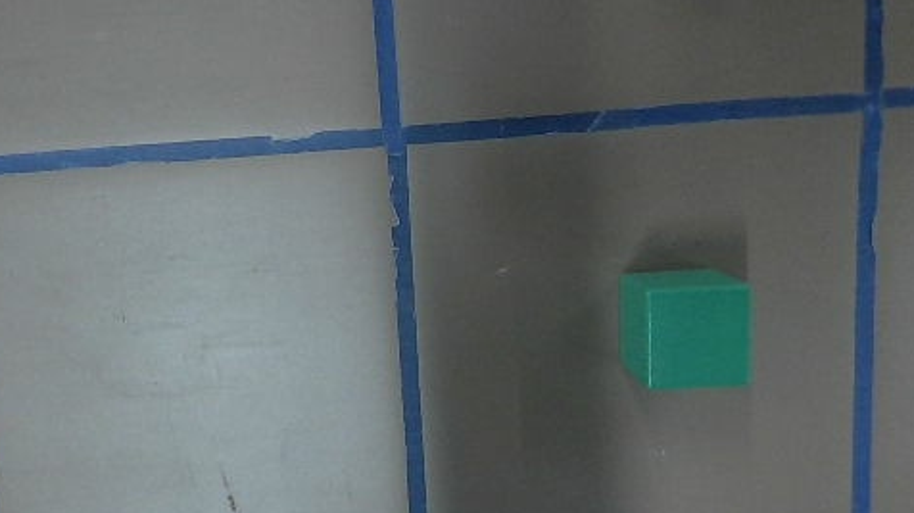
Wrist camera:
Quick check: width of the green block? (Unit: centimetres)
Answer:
6 cm
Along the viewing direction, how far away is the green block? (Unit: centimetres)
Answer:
42 cm
